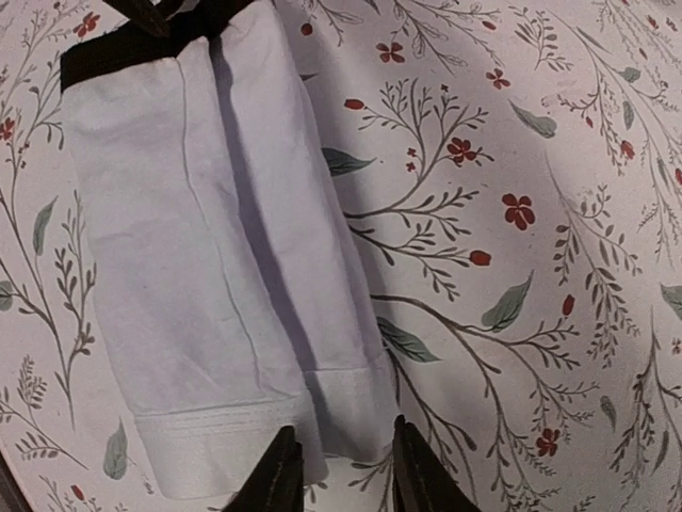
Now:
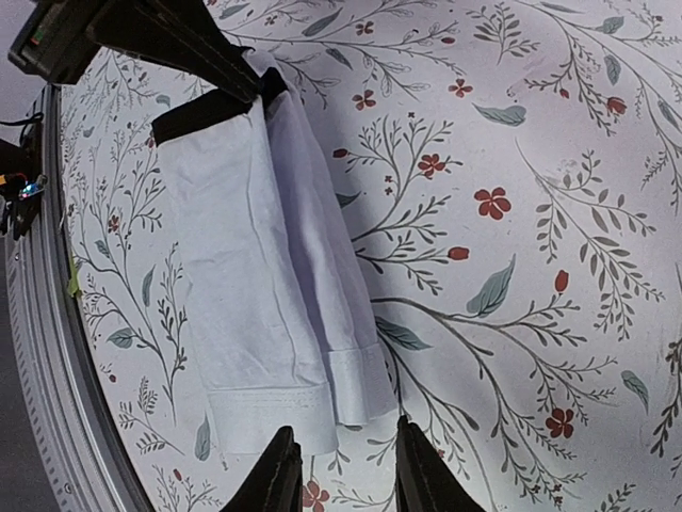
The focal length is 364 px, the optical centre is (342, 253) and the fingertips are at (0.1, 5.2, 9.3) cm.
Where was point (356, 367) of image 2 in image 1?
[367, 390]
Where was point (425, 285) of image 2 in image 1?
[442, 287]
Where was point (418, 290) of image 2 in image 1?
[433, 293]
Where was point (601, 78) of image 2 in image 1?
[619, 120]
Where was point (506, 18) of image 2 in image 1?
[546, 28]
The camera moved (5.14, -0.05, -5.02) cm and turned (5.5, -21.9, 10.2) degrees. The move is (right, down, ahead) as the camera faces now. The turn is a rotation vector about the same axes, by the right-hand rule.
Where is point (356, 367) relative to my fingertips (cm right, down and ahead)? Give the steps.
Match in image 1: (367, 390)
Lens distortion: small
With the camera's turn undone = (367, 390) rotated by (-5.5, 21.9, -10.2) degrees = (556, 431)
Parallax in x = 556 − 356 = 200 px
Pixels from centre = 556 − 342 = 214 px
Depth = (focal length × move right − pixels from centre × move ahead) / parallax = (364 × 5.14 − 214 × (-5.02)) / 200 = (1870.96 − (-1074.28)) / 200 = 2945.24 / 200 = 14.7 cm
Right of the camera = (x − centre x) × depth / focal length = (356 − 342) × 14.7 / 364 = 0.6 cm
Down from the camera = (y − centre y) × depth / focal length = (367 − 253) × 14.7 / 364 = 4.6 cm
From the fingertips = (right, down, depth) − fingertips = (0.6, 4.6, 14.7) − (0.1, 5.2, 9.3) = (0.5, -0.6, 5.4) cm
Between the fingers? no
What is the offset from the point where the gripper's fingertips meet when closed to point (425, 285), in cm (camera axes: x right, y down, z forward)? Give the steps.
Match in image 1: (442, 287)
Lens distortion: small
With the camera's turn undone = (442, 287) rotated by (-5.5, 21.9, -10.2) degrees = (631, 297)
Parallax in x = 631 − 425 = 206 px
Pixels from centre = 631 − 342 = 289 px
Depth = (focal length × move right − pixels from centre × move ahead) / parallax = (364 × 5.14 − 289 × (-5.02)) / 206 = (1870.96 − (-1450.78)) / 206 = 3321.74 / 206 = 16.1 cm
Right of the camera = (x − centre x) × depth / focal length = (425 − 342) × 16.1 / 364 = 3.7 cm
Down from the camera = (y − centre y) × depth / focal length = (285 − 253) × 16.1 / 364 = 1.4 cm
From the fingertips = (right, down, depth) − fingertips = (3.7, 1.4, 16.1) − (0.1, 5.2, 9.3) = (3.6, -3.8, 6.8) cm
Between the fingers? no
